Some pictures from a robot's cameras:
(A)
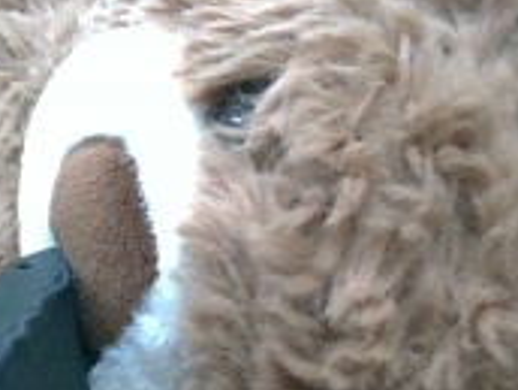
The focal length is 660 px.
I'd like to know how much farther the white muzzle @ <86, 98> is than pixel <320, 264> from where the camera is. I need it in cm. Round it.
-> 2 centimeters.
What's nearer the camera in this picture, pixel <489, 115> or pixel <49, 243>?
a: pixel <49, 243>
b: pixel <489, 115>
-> b
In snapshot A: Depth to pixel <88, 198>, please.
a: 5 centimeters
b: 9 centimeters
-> b
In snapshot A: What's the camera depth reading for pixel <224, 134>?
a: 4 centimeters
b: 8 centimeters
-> b
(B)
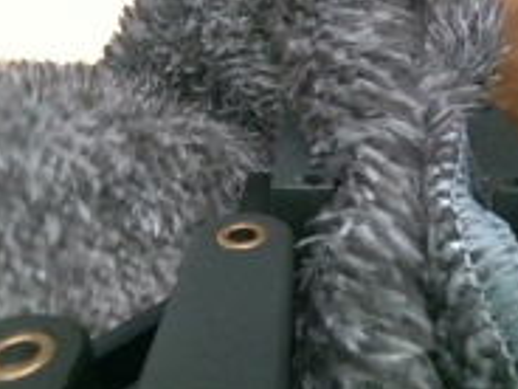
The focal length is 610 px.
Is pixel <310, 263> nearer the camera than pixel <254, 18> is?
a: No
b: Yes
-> b
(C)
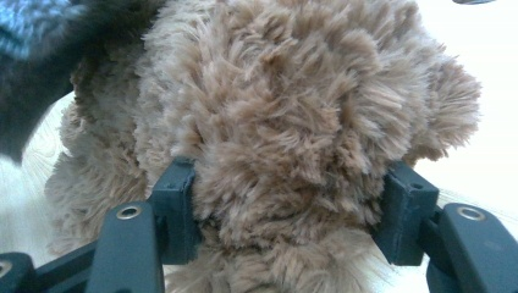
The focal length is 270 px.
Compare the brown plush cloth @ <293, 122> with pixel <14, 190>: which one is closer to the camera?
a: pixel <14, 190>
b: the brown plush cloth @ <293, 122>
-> b
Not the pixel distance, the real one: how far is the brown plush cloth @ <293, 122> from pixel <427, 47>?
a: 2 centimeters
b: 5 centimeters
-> b
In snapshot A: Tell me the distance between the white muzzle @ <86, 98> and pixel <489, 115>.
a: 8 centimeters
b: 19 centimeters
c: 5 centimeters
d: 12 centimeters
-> c
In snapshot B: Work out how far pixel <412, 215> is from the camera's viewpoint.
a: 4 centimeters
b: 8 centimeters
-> b
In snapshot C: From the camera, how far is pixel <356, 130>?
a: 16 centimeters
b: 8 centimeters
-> b
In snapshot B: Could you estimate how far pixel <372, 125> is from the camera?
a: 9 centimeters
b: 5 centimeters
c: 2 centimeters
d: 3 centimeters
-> a
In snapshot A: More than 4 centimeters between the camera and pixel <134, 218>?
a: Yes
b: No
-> a
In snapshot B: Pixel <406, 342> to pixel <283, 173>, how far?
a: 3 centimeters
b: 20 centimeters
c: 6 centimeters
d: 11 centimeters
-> a
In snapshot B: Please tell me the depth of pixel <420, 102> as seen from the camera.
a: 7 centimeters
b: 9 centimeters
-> b
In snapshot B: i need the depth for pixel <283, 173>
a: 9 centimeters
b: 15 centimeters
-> a
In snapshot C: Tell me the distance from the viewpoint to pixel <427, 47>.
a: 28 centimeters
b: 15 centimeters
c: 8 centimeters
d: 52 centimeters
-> c
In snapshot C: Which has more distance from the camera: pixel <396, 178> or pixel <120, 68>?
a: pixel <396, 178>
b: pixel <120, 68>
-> b
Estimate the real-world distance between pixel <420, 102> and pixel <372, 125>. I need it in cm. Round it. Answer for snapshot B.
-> 1 centimeter.
